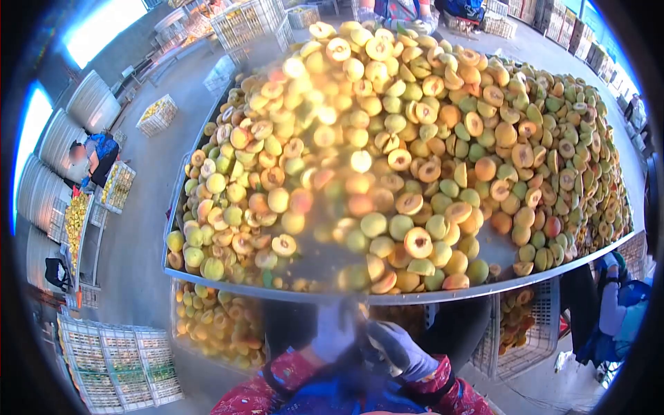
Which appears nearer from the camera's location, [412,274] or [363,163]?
[412,274]

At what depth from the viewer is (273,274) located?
20.57 inches

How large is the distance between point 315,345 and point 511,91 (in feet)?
2.573

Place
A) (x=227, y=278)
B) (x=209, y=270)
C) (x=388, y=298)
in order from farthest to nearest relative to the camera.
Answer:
1. (x=227, y=278)
2. (x=209, y=270)
3. (x=388, y=298)

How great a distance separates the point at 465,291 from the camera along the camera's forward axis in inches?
14.82

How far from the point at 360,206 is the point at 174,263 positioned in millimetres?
635

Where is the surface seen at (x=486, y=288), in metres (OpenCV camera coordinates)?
(0.338, 0.181, 0.372)

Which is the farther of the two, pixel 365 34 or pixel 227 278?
pixel 227 278

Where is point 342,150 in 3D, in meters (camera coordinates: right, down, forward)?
(0.013, -0.156, 0.555)

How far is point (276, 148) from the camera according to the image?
1.830 feet

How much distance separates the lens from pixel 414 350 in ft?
0.865

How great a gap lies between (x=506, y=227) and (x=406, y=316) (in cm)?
40.1

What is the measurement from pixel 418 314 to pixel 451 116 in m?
0.600

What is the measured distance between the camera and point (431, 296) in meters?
0.387

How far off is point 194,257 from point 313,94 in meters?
0.545

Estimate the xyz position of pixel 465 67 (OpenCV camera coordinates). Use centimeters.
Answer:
(33.4, -37.2, 38.9)

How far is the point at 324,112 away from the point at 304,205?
260mm

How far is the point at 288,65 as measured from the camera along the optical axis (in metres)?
0.440

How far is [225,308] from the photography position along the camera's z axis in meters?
0.600

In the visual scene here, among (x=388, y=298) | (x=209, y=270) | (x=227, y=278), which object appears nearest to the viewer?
(x=388, y=298)

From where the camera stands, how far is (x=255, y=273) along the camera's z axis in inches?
20.23

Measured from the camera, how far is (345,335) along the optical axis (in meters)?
0.304
